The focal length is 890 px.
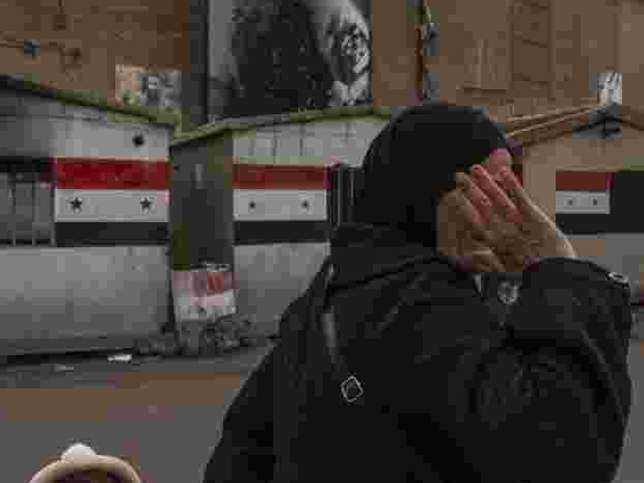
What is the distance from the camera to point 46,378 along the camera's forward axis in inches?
417

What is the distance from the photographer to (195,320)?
12.3 m

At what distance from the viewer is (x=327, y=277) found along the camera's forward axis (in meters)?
1.58

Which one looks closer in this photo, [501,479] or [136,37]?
[501,479]

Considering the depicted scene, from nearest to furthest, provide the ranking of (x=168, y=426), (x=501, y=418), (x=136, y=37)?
(x=501, y=418) → (x=168, y=426) → (x=136, y=37)

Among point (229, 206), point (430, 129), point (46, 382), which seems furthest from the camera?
point (229, 206)

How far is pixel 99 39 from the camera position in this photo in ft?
89.4

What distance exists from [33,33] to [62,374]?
17947 millimetres

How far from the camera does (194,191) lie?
14642 mm

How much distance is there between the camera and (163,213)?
12.7 metres

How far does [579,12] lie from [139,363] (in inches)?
1426

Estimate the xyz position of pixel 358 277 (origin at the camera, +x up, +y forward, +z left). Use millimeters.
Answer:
(-61, 1491, -62)

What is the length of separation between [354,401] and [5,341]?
10945 millimetres

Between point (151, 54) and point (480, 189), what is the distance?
2783cm

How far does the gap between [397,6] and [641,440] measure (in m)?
27.2

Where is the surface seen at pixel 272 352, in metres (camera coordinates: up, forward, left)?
(-0.22, 1.79, 0.10)

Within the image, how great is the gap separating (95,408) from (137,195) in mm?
4294

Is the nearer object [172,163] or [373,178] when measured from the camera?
[373,178]

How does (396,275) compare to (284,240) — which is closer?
(396,275)

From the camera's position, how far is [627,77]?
45.5 meters

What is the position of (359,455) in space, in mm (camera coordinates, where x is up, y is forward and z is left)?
(-351, 1452, -62)

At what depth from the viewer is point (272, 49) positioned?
27870 mm

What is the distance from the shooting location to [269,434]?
183 centimetres
